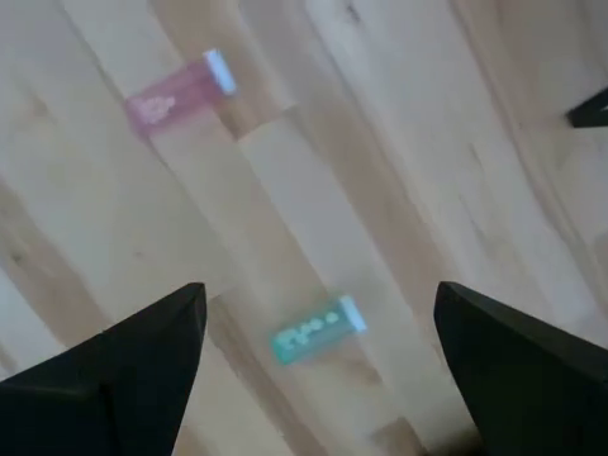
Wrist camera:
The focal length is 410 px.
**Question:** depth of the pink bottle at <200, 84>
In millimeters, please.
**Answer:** 246mm

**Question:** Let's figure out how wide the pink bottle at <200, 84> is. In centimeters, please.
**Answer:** 2.4cm

